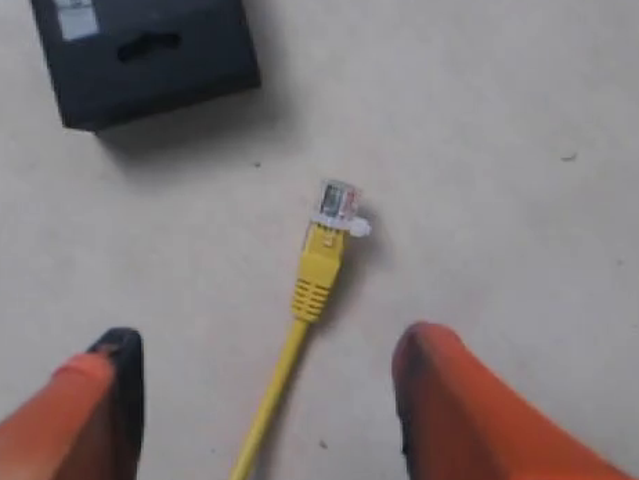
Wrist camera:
**Question:** Pixel column 634, row 47 or pixel column 555, row 465: which one is nearer the camera? Tell me briefly.
**Answer:** I'd say pixel column 555, row 465.

**Question:** Please compare pixel column 432, row 471 and pixel column 7, row 174 and say which is nearer to the camera. Tell me briefly.
**Answer:** The nearer one is pixel column 432, row 471.

**Question:** Distance of pixel column 470, row 163 relative to pixel column 634, row 47 in cm? A rough figure will do. Tell me briefly.
**Answer:** They're about 6 cm apart.

**Question:** Depth estimate for pixel column 335, row 321, please. (Unit: cm) A rough figure will do. Tell me briefly.
**Answer:** It's 20 cm away.

**Question:** Where along the depth axis is pixel column 470, row 163, counting from the camera in cm? A rough figure will do. Tell me briefly.
**Answer:** Depth: 20 cm.

**Question:** How far does pixel column 205, row 311 lie from the point of view of this shot in cm? A rough figure will do. Tell me briefly.
**Answer:** Close to 20 cm.

**Question:** How far would I have to move to get from pixel column 432, row 471 to pixel column 555, row 465 in a straight line in cm? A rough figure will do. Tell me briefly.
**Answer:** 3 cm or so.

